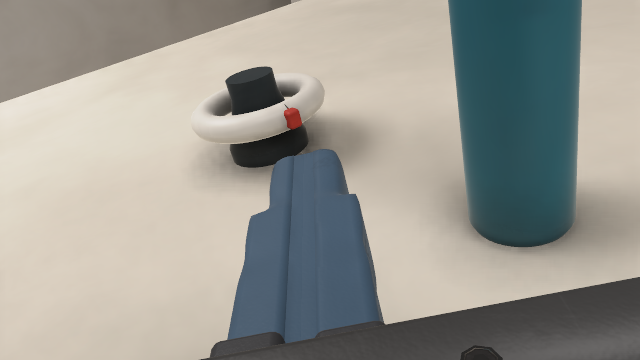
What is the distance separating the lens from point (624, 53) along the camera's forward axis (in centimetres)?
48.8

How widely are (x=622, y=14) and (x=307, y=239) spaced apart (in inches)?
25.49

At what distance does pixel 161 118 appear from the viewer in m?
0.646

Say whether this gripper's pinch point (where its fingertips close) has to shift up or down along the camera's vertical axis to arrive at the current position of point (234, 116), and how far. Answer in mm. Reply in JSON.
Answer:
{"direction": "up", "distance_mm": 53}

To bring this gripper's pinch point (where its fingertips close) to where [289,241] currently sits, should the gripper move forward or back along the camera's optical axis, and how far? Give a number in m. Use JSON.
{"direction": "back", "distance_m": 0.043}

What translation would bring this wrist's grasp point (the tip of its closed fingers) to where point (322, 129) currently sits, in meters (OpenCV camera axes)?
(0.005, -0.051, 0.339)

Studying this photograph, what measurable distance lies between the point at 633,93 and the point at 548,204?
22.2cm

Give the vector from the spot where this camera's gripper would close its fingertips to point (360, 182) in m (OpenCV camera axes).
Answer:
(0.034, 0.002, 0.229)

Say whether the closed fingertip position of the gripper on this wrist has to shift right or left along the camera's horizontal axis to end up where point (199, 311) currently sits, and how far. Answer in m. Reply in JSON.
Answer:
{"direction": "left", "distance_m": 0.069}

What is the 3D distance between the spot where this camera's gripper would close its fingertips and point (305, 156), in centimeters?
1.0

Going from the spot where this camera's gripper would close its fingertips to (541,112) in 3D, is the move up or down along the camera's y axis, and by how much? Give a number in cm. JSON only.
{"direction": "up", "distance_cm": 3.3}

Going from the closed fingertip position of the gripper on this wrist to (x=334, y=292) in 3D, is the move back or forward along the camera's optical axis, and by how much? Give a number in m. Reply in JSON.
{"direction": "back", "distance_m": 0.062}

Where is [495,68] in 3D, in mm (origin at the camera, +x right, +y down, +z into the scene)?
(82, -52, 230)

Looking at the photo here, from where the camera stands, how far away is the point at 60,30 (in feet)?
7.985

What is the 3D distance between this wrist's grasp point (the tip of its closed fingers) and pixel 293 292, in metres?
0.062

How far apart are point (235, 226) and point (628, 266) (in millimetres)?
249

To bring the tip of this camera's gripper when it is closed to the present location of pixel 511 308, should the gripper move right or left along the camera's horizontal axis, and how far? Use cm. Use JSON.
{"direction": "right", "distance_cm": 2.7}

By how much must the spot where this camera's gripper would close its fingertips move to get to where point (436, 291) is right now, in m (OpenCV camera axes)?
(0.065, 0.059, 0.109)

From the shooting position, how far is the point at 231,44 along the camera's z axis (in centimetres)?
97.7

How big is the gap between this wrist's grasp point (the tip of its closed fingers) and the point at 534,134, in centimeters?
14.0
